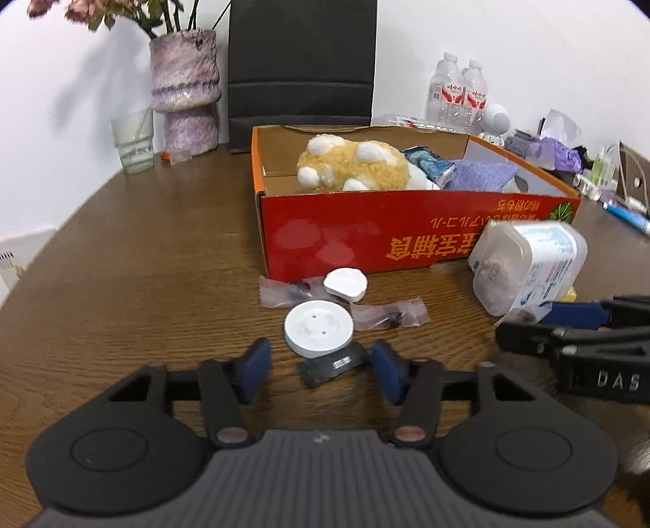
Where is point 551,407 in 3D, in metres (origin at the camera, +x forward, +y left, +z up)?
(0.057, -0.060, -0.035)

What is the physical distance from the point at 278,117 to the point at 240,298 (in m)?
0.401

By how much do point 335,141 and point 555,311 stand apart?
220 millimetres

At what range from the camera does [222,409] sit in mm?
70

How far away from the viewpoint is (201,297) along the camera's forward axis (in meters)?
0.209

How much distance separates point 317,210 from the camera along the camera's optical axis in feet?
0.611

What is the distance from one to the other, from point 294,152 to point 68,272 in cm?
31.2

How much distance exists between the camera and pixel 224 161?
468 mm

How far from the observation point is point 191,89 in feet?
1.381

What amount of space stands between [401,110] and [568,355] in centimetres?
65.9

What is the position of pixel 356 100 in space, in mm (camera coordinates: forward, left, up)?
(485, -60, 311)

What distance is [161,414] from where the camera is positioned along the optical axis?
61 mm

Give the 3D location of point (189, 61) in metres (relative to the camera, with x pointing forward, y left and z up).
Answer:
(0.386, 0.227, 0.359)

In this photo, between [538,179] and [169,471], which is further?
[538,179]

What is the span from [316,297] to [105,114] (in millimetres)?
687

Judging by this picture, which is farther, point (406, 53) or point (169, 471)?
point (406, 53)

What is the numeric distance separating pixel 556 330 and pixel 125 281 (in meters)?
0.309

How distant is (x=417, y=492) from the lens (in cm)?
4.2

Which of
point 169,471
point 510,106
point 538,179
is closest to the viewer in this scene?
point 169,471

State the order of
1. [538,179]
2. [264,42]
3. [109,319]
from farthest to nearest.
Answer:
[264,42], [538,179], [109,319]

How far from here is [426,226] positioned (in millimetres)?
213

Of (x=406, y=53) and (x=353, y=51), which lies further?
(x=406, y=53)

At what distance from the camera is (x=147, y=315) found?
0.192 meters
